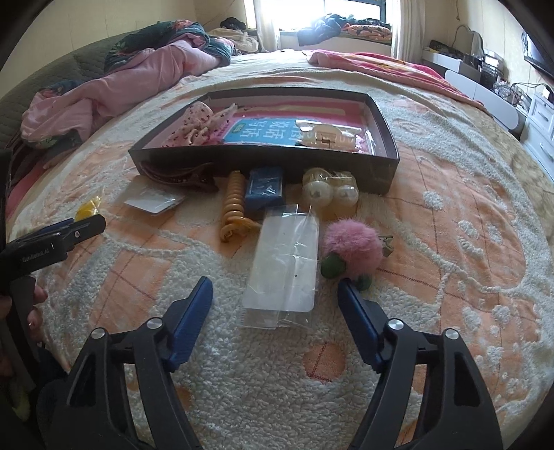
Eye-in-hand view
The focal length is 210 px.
From this vantage point, how far off is the point at (293, 111)?
approx. 12.4 inches
Need to know how much deeper the point at (268, 104) is than the point at (176, 334).
approx. 10.7 inches
For this image, is the camera closer to the point at (212, 271) or not, when compared with the point at (226, 48)?
yep
